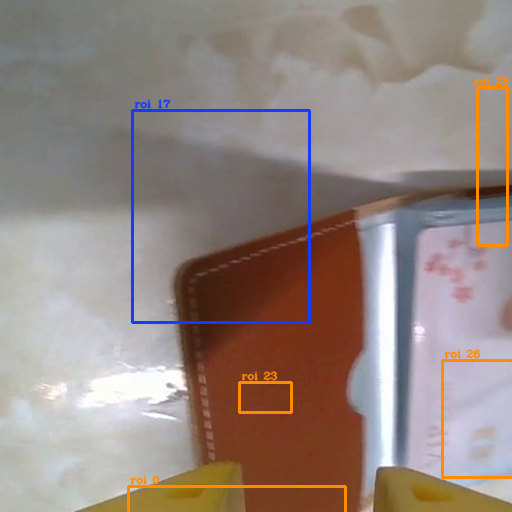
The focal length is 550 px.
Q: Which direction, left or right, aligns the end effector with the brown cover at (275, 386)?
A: left
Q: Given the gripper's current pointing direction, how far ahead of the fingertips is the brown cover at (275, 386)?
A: 66 mm
